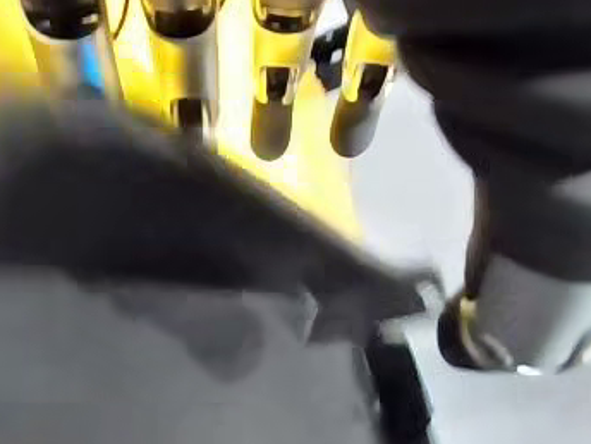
1. Work out whether point (354, 267) or point (134, 203) is the more distant one. Answer in JSON.
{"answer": "point (354, 267)"}
2. Depth order question: does point (481, 355) come after point (201, 64) going away from the camera? Answer in JSON.
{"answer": false}
3. What is the distance between the camera and point (237, 229) (millimetres)? Answer in JSON.
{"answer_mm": 185}
4. Tell me the distance from the viewpoint to point (105, 59). (in millimetres) Answer in JSON.
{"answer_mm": 115}
